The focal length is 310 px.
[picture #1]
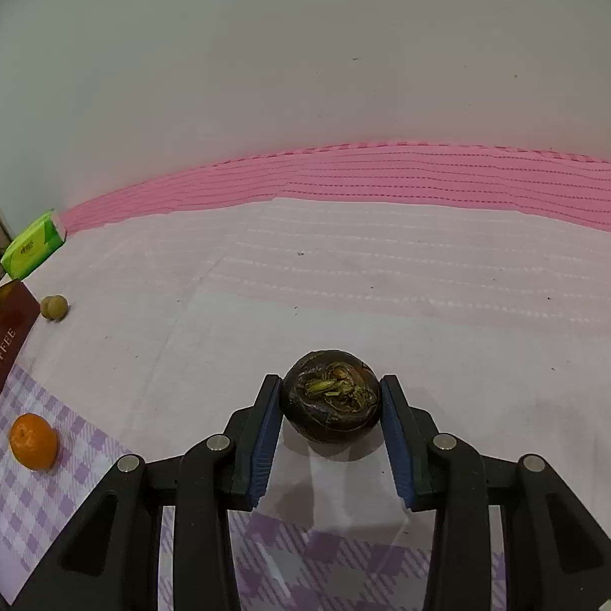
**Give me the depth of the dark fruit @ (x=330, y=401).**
103 mm

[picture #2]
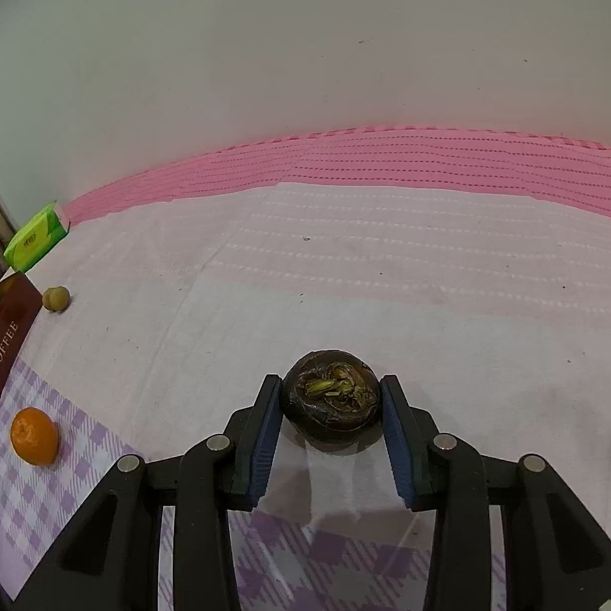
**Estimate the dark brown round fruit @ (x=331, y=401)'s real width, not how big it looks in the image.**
35 mm

